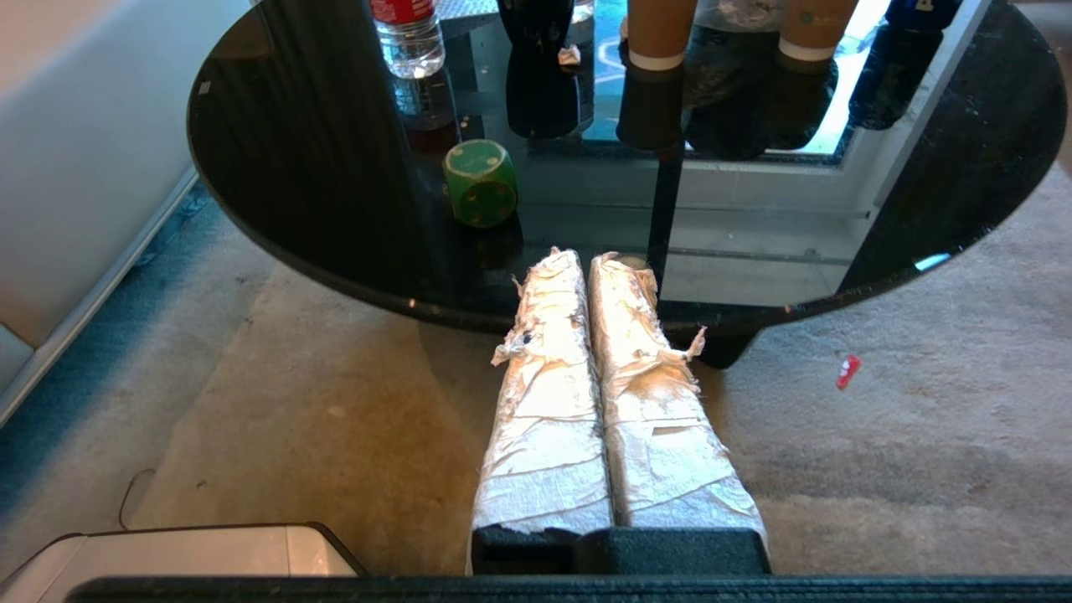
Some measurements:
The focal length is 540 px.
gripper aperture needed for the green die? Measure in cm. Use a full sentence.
A grasp on the green die requires a jaw opening of about 5.4 centimetres.
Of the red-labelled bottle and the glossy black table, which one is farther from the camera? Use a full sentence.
From the camera's viewpoint, the farther of the glossy black table and the red-labelled bottle is the red-labelled bottle.
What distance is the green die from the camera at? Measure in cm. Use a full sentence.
The camera is separated from the green die by 39.9 centimetres.
